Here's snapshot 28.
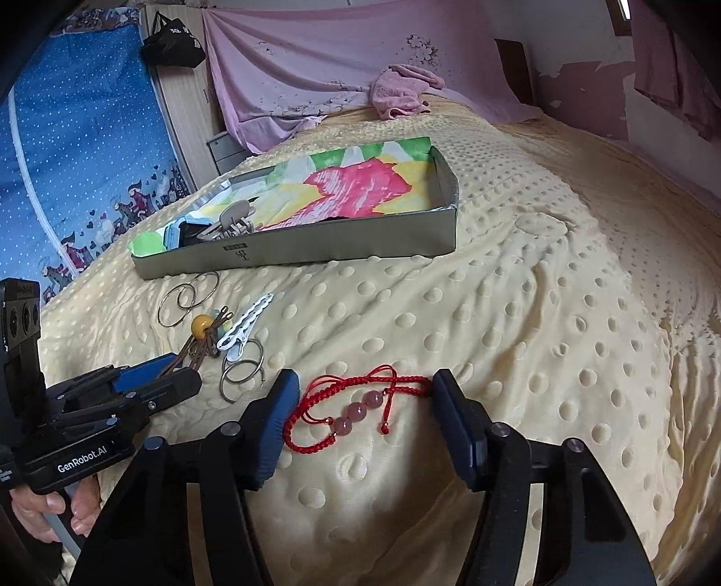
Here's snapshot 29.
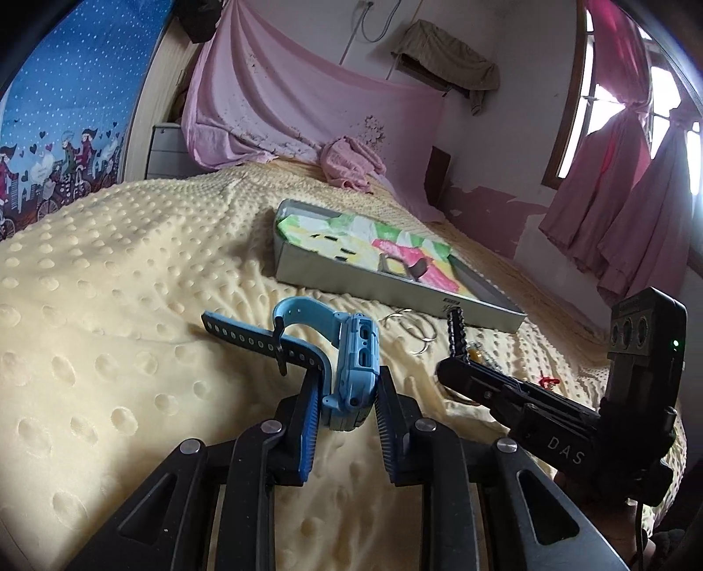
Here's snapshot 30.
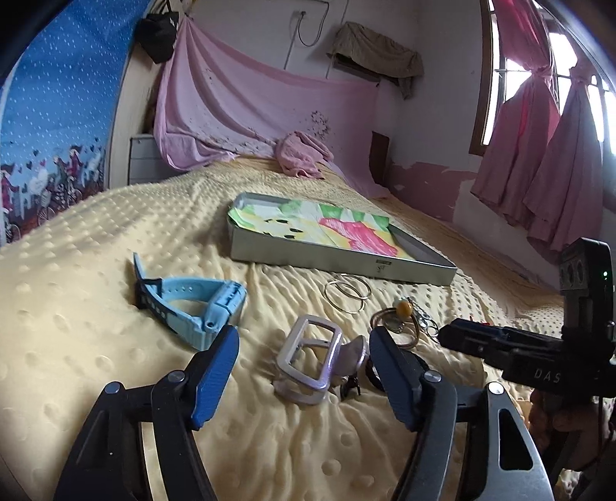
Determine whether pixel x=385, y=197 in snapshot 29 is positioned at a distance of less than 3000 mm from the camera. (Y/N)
Y

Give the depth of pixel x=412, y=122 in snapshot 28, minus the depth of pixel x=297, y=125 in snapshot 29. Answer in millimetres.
-525

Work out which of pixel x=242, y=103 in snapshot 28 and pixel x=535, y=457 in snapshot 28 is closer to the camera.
pixel x=535, y=457 in snapshot 28

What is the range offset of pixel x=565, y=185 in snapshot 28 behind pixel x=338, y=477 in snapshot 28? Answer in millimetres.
180

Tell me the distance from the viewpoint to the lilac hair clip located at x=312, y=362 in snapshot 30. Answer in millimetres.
164

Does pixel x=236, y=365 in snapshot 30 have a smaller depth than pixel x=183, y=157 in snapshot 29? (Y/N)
Y

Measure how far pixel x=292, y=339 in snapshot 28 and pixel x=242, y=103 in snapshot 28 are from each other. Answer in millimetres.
1579

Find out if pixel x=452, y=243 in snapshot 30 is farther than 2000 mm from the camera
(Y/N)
N

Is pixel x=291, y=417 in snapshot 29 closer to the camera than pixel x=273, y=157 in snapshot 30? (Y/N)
Y

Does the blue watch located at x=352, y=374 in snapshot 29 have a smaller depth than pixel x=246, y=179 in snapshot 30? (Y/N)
Y

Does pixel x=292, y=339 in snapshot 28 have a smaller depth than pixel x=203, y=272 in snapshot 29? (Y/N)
Y

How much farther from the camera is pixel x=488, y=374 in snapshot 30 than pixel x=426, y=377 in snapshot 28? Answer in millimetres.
52

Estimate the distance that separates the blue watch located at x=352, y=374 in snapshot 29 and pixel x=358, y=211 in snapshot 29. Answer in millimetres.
718

